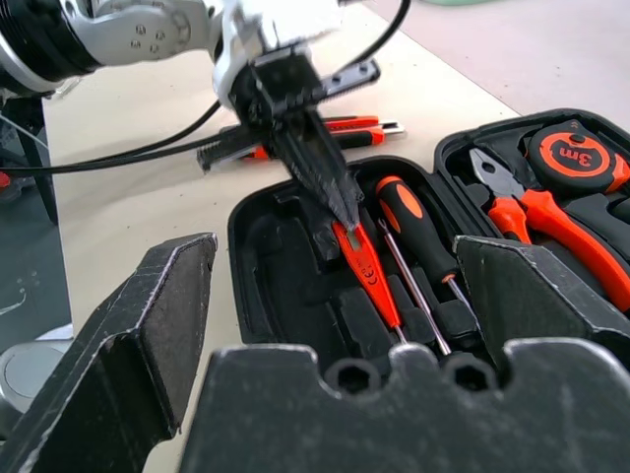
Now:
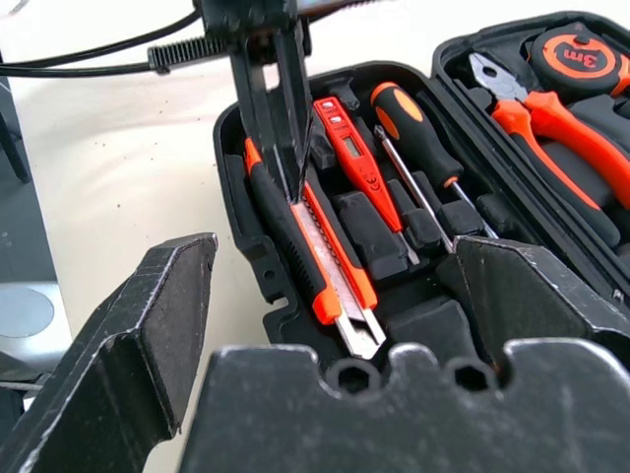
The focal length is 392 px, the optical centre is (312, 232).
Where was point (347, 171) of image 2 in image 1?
[349, 265]
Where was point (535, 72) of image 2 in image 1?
[532, 168]
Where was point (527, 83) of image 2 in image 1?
[524, 179]
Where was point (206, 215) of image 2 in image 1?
[217, 299]
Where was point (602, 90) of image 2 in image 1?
[597, 188]
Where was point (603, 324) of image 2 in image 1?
on the gripper
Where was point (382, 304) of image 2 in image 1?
hidden
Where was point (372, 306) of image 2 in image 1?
hidden
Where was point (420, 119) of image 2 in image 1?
[420, 214]
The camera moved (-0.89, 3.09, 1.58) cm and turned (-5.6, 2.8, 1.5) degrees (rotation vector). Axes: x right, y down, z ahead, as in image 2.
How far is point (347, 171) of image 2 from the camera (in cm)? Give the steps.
In image 1: (349, 265)
Lens distortion: small
Without the rotation = (349, 265) rotated by (5.6, -2.8, -1.5) degrees = (330, 226)
Shift in y = 226 - 171 = 55 px
Pixels from centre = 226 - 232 = -6 px
Depth = (focal length × move down - pixels from centre × move ahead) / shift = (392 × 3.09 - (-6) × 1.58) / 55 = (1211.28 - (-9.48)) / 55 = 1220.76 / 55 = 22.2 cm
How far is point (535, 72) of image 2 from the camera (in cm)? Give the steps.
In image 1: (532, 168)
Lens distortion: small
Without the rotation = (532, 168) rotated by (5.6, -2.8, -1.5) degrees = (510, 125)
Shift in y = 125 - 72 = 53 px
Pixels from centre = 125 - 232 = -107 px
Depth = (focal length × move down - pixels from centre × move ahead) / shift = (392 × 3.09 - (-107) × 1.58) / 53 = (1211.28 - (-169.06)) / 53 = 1380.34 / 53 = 26.0 cm
